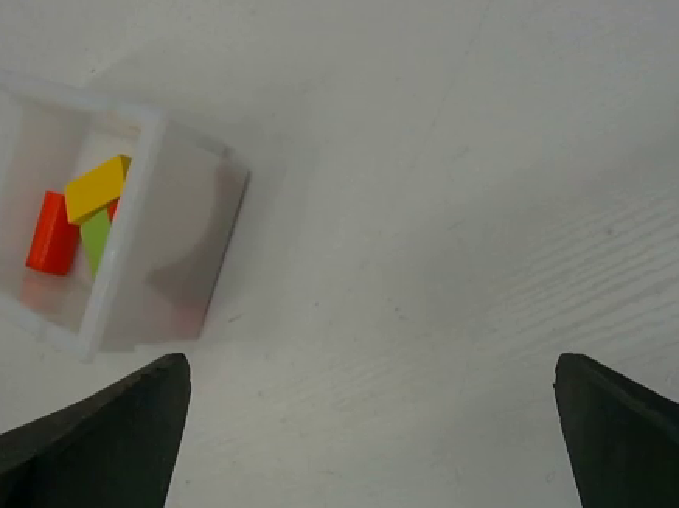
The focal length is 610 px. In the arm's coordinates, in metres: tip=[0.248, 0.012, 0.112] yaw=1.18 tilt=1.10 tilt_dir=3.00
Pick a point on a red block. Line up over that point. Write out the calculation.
Red block: pixel (50, 235)
Where the gripper would land: (508, 366)
Offset right in the picture ≈ -0.270 m
Offset up in the picture ≈ 0.082 m
Picture right, in the arm's axes = (cos(yaw), sin(yaw)) = (cos(1.18), sin(1.18)) = (0.381, 0.925)
Picture up, in the arm's axes = (-sin(yaw), cos(yaw)) = (-0.925, 0.381)
Move = offset right * picture right + offset up * picture up = -0.270 * (0.381, 0.925) + 0.082 * (-0.925, 0.381) = (-0.179, -0.219) m
New position = tip + move = (0.248, 0.012) + (-0.179, -0.219) = (0.069, -0.207) m
Length of the move = sqrt((-0.179)^2 + (-0.219)^2) = 0.283 m
Lined up before moving (within 0.02 m)? 0.283 >= 0.02, so no
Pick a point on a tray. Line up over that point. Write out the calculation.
Tray: pixel (168, 232)
Where the gripper would land: (508, 366)
Offset right in the picture ≈ -0.151 m
Offset up in the picture ≈ 0.065 m
Picture right, in the arm's axes = (cos(yaw), sin(yaw)) = (cos(1.18), sin(1.18)) = (0.381, 0.925)
Picture up, in the arm's axes = (-sin(yaw), cos(yaw)) = (-0.925, 0.381)
Move = offset right * picture right + offset up * picture up = -0.151 * (0.381, 0.925) + 0.065 * (-0.925, 0.381) = (-0.118, -0.115) m
New position = tip + move = (0.248, 0.012) + (-0.118, -0.115) = (0.130, -0.103) m
Length of the move = sqrt((-0.118)^2 + (-0.115)^2) = 0.165 m
Lined up before moving (within 0.02 m)? 0.165 >= 0.02, so no
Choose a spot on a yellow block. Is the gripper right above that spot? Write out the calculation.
Yellow block: pixel (98, 185)
Where the gripper would land: (508, 366)
Offset right in the picture ≈ -0.224 m
Offset up in the picture ≈ 0.105 m
Picture right, in the arm's axes = (cos(yaw), sin(yaw)) = (cos(1.18), sin(1.18)) = (0.381, 0.925)
Picture up, in the arm's axes = (-sin(yaw), cos(yaw)) = (-0.925, 0.381)
Move = offset right * picture right + offset up * picture up = -0.224 * (0.381, 0.925) + 0.105 * (-0.925, 0.381) = (-0.182, -0.167) m
New position = tip + move = (0.248, 0.012) + (-0.182, -0.167) = (0.066, -0.155) m
Length of the move = sqrt((-0.182)^2 + (-0.167)^2) = 0.247 m
Lined up (within 0.02 m)? 0.247 >= 0.02, so no
